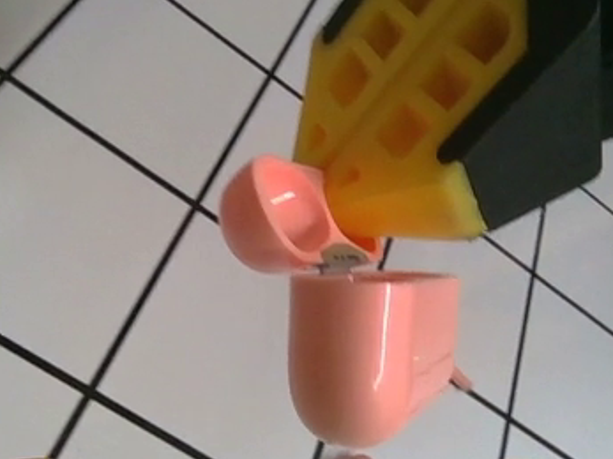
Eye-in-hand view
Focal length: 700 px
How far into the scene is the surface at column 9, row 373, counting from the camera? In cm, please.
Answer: About 24.8 cm
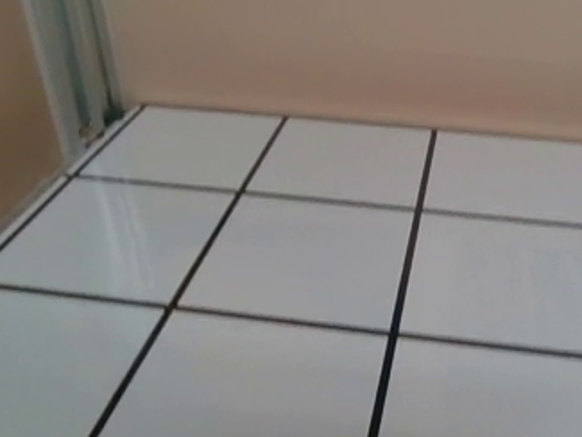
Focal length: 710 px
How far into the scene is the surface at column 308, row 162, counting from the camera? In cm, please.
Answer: About 42.9 cm
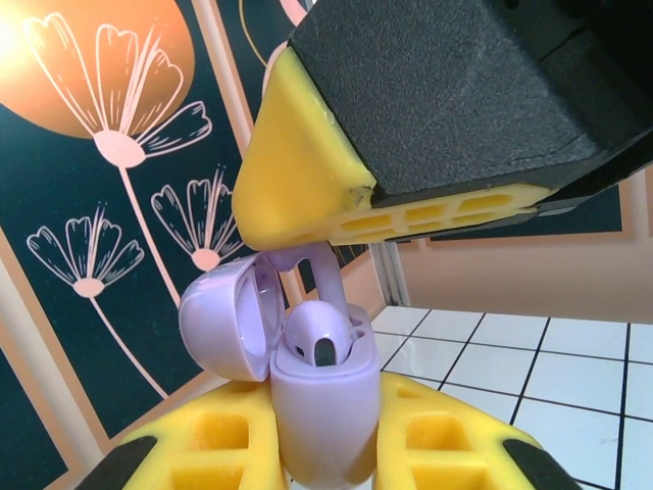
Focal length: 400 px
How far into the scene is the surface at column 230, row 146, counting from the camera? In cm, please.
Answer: About 58.3 cm
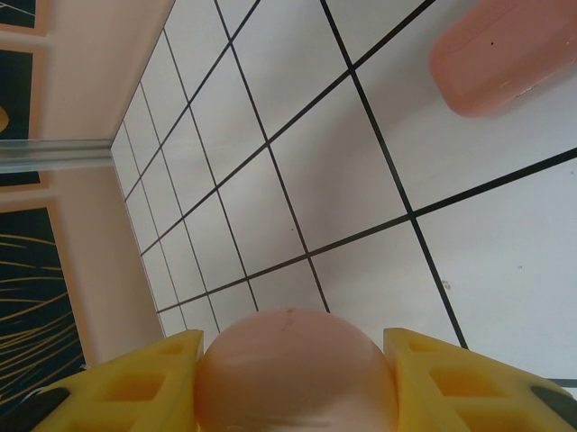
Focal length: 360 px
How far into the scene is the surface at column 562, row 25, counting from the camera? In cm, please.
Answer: About 13.2 cm
